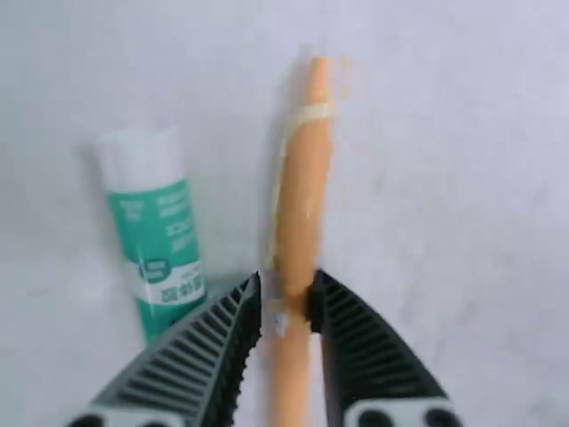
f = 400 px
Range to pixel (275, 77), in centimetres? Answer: Its depth is about 11.4 cm.
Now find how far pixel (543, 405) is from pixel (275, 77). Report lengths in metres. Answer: 0.154 m or so.
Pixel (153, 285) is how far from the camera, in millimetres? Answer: It's roughly 123 mm from the lens.
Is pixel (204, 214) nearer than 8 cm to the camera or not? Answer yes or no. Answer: No
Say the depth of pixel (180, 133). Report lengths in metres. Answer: That's 0.118 m.
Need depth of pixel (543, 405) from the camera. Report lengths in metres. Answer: I'd estimate 0.150 m.
